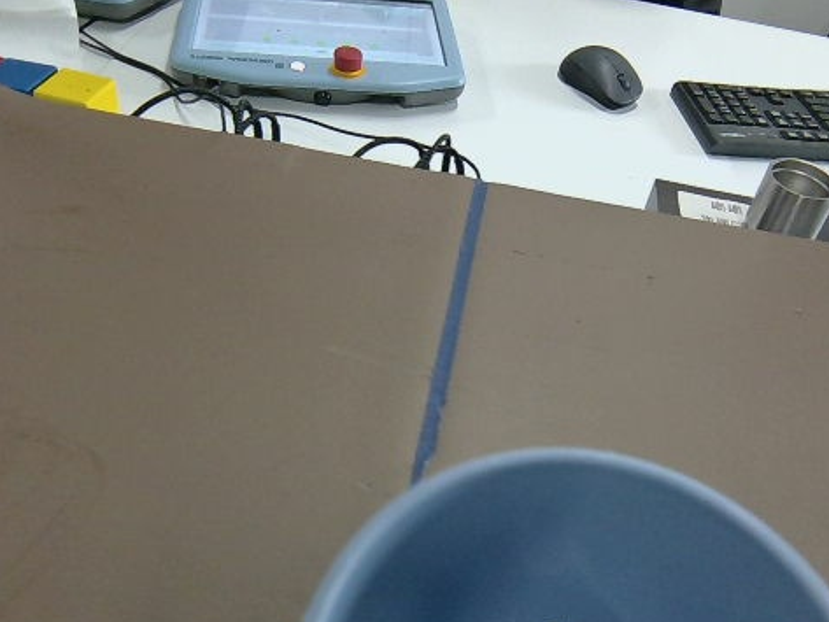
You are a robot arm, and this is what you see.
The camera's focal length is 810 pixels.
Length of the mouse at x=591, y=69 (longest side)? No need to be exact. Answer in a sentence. It's 9 cm long.
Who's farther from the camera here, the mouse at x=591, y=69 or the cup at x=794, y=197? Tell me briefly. Looks like the mouse.
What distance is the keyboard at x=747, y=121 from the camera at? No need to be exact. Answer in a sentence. The keyboard at x=747, y=121 sits about 89 cm away.
